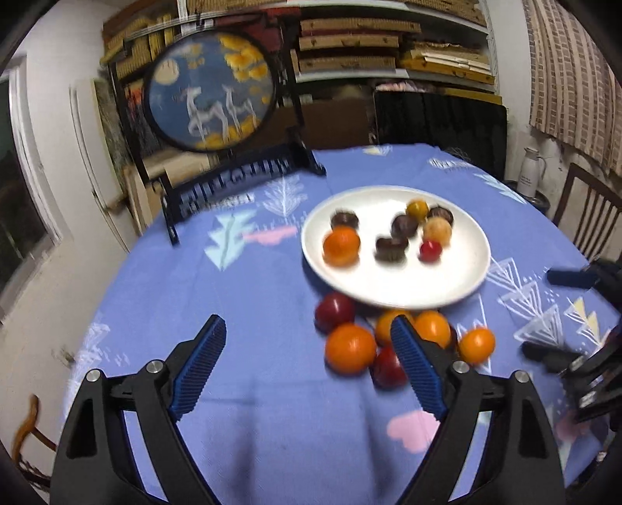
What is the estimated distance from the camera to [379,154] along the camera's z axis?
0.643 m

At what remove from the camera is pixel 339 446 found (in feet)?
0.469

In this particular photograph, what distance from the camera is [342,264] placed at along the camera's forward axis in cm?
29.3

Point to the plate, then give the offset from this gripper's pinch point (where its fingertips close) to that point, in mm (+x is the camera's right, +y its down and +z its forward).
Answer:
[467,280], offset (186, -6, 103)

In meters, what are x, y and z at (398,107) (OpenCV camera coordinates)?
(0.469, -0.765, 1.003)

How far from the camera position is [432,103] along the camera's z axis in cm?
96.9

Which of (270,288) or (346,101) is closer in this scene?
(270,288)

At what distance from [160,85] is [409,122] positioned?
1171 millimetres

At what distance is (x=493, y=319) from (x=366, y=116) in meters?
1.223

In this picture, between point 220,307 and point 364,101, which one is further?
point 364,101

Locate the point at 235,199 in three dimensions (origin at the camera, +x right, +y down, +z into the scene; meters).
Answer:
(-0.166, -0.128, 0.525)

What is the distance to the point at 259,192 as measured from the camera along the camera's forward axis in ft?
1.760

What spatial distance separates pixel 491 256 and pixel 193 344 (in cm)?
36.5

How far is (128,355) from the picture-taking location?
0.729ft

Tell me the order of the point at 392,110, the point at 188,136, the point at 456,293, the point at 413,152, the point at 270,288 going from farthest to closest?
the point at 392,110 > the point at 413,152 > the point at 188,136 > the point at 270,288 > the point at 456,293

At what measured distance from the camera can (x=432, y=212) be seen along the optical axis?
1.070 feet

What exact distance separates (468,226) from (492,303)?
12.8 cm

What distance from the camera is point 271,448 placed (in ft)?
0.480
